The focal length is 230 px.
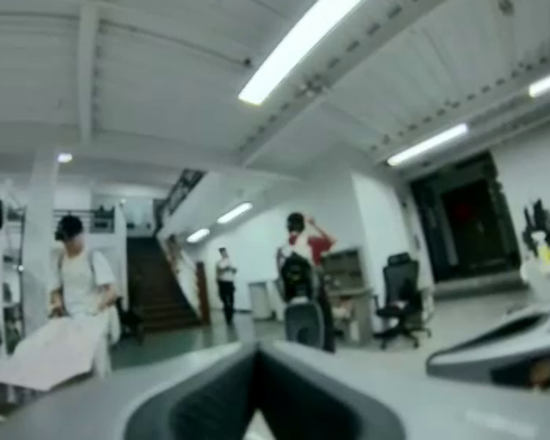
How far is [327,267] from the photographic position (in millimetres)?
3427

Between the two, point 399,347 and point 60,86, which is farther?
point 399,347

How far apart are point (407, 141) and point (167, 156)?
3.415 m

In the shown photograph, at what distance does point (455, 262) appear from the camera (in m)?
4.892

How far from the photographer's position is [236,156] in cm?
322.2

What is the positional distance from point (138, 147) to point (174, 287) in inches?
116.44

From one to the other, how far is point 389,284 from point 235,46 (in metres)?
3.190

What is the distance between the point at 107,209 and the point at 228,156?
4.450 metres

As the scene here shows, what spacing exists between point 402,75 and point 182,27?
86.84 inches

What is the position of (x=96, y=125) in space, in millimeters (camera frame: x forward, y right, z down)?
(2035, -1908, -1049)

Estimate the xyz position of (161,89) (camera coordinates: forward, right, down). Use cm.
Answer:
(188.1, -102.9, -122.9)

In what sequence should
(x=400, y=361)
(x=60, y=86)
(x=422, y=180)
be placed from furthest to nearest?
1. (x=422, y=180)
2. (x=400, y=361)
3. (x=60, y=86)

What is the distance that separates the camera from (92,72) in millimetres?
1382

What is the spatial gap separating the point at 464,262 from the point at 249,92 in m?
5.935

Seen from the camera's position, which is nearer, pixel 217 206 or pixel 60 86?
pixel 60 86

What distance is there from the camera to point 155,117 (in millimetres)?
2219

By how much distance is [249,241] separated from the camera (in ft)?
16.206

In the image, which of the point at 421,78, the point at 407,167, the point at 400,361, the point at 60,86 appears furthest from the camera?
the point at 407,167

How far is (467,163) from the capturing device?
14.528 feet

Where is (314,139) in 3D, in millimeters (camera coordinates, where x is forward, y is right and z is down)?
(3250, 573, -1143)

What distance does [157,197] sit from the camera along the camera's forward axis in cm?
519.1

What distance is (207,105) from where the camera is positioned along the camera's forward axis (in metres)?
2.244

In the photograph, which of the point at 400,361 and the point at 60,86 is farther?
the point at 400,361
